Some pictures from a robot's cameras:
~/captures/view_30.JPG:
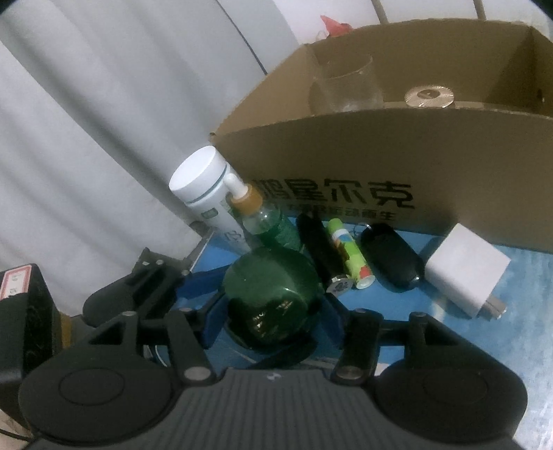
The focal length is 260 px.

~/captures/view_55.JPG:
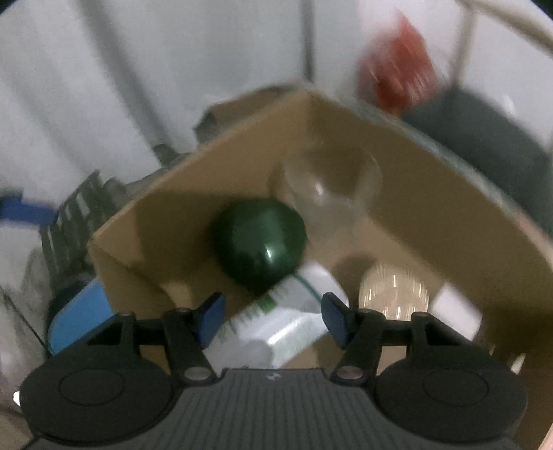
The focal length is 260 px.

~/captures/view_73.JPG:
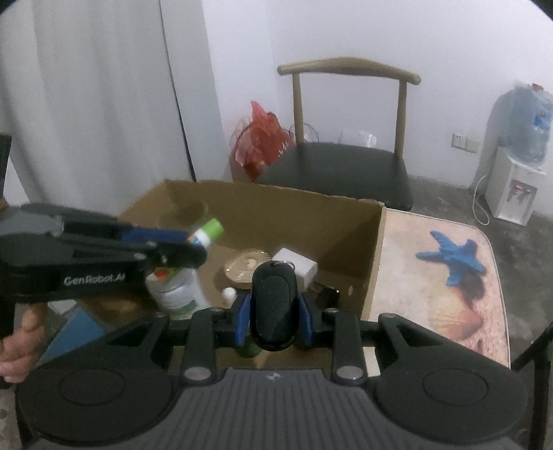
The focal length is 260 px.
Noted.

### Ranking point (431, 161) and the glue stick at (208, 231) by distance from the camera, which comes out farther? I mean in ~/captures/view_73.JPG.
point (431, 161)

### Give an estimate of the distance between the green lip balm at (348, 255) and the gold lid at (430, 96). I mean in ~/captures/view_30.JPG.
167 millimeters

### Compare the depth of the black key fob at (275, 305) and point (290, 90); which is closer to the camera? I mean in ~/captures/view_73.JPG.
the black key fob at (275, 305)

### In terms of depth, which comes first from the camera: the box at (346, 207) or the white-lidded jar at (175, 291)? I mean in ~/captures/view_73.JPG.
the white-lidded jar

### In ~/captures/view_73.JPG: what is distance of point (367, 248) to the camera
272 millimeters

